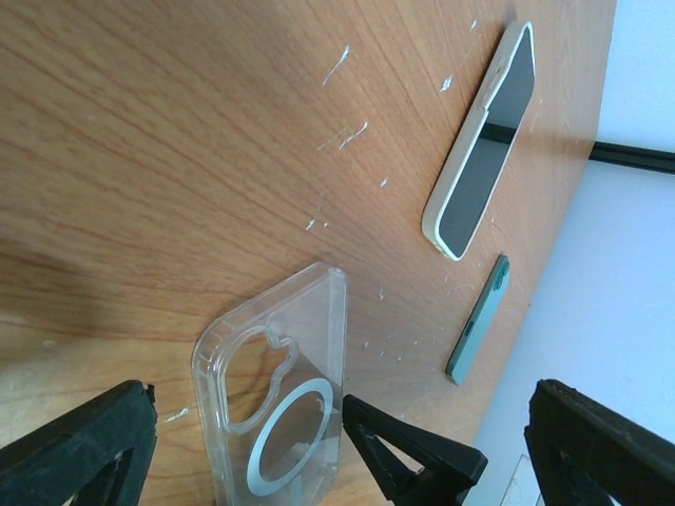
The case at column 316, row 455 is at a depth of 8 inches.
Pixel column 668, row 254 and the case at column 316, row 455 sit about 32 inches from each other.
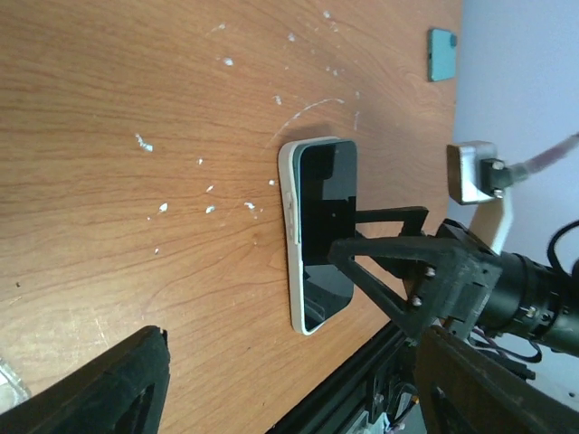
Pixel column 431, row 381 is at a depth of 3 inches.
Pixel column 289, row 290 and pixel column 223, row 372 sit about 3 inches from each other.
